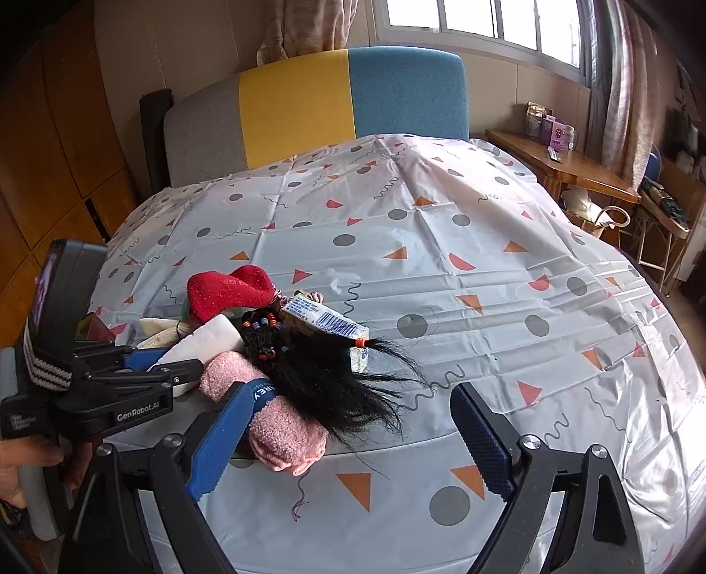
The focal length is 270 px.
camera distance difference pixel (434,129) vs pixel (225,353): 478 mm
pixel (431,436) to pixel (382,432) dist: 39 mm
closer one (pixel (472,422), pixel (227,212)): pixel (472,422)
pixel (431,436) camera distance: 189 mm
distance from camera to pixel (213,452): 71 mm
